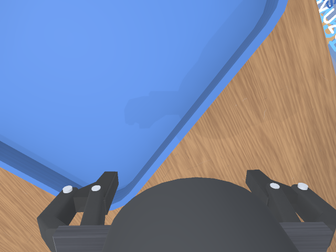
[request] camera to the tray located at 115,82 distance pls
Give it in cm. Number only.
[reply] 16.6
[request] Can you tell how far pixel 334,183 is from the camera, in cm? Number only.
[reply] 20.4
[request] At what distance from the camera does pixel 107,116 appear, in cm? Number only.
[reply] 17.6
